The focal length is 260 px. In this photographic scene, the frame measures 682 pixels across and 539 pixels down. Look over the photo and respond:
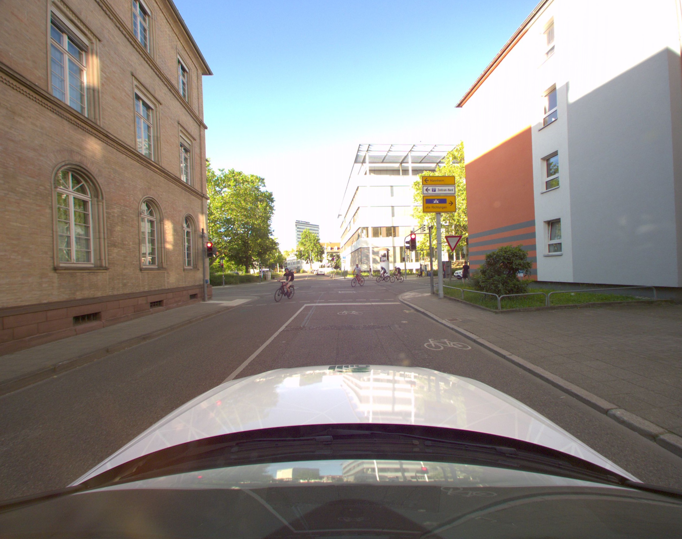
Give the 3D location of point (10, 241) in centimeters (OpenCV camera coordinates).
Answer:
(-716, -57, 545)

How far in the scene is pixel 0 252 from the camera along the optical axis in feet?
17.2

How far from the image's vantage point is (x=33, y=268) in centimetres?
588

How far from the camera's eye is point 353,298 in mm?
13404

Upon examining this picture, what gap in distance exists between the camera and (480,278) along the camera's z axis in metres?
9.53

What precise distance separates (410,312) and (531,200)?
336 inches

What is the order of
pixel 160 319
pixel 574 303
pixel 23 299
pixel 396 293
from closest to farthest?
pixel 23 299 → pixel 574 303 → pixel 160 319 → pixel 396 293

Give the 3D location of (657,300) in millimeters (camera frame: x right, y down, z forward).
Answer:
(9078, 945, 7419)

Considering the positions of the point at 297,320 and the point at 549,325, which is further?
the point at 297,320

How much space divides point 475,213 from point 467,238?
2.74m

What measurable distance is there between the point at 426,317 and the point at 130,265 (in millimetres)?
10202

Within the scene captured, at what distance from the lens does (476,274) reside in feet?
38.0

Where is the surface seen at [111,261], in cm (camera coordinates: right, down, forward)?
(-740, -19, 808)

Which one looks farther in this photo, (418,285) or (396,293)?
(418,285)

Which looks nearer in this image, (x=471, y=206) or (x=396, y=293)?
(x=396, y=293)

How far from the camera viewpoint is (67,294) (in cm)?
666

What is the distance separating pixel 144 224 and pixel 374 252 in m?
39.7

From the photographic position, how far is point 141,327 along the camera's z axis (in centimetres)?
759

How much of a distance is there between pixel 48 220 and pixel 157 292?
180 inches

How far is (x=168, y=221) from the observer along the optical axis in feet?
37.0

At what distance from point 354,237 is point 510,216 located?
44422mm

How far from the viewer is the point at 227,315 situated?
32.1 feet

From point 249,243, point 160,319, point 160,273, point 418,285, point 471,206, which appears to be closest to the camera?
point 160,319
